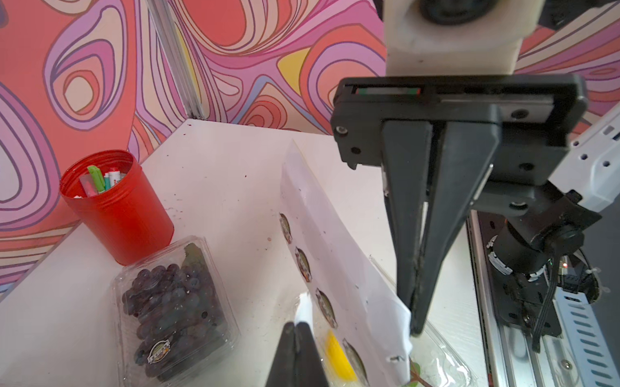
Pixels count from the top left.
**Question:** Seen from the camera, which is farther off, point 318,31 or point 122,154?
**Answer:** Point 318,31

**Question:** how far is it point 164,261 to point 237,223
Answer in cm.
**Answer:** 14.5 centimeters

**Question:** Which of point 177,4 and point 443,128 is the camera farther from?
**Answer:** Point 177,4

